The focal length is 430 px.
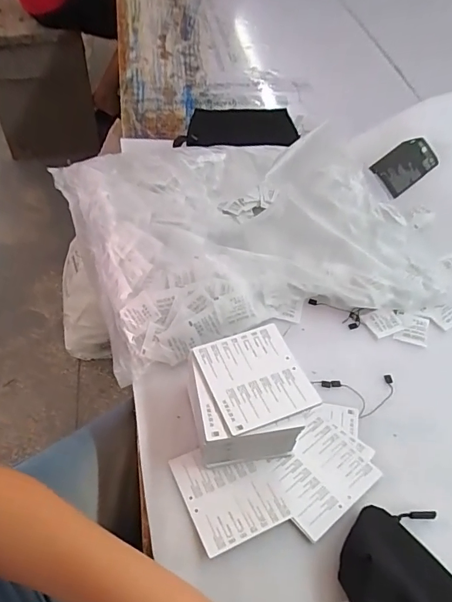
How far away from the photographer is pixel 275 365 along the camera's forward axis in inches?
16.32

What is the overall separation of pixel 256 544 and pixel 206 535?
4.6 cm

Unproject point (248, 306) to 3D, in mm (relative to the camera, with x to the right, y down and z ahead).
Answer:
(26, 8, 500)

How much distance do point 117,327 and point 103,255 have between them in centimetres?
10.0

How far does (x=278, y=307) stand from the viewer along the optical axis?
54.4 centimetres

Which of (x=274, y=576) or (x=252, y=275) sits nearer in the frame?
(x=274, y=576)

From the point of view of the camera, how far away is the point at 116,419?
1.750 ft

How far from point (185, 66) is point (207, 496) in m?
0.943

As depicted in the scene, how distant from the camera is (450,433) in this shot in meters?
0.458

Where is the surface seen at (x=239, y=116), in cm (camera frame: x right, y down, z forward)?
(2.2, -31.4, 79.0)

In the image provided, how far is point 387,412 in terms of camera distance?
0.470 m

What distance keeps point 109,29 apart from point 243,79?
120.4cm

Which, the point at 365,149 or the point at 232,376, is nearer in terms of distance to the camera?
the point at 232,376

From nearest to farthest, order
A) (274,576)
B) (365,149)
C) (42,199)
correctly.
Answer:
(274,576), (365,149), (42,199)

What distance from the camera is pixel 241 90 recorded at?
3.196 ft

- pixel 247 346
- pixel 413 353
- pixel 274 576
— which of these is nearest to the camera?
pixel 274 576

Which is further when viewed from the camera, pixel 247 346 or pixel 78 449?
pixel 78 449

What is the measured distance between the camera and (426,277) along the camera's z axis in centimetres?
58.8

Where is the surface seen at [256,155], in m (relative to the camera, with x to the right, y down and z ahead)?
(0.045, -0.215, 0.684)

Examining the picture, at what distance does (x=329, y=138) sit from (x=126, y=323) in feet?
1.488

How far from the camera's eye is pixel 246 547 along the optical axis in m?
0.366

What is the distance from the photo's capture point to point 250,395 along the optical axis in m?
0.392

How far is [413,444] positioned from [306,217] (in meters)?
0.295
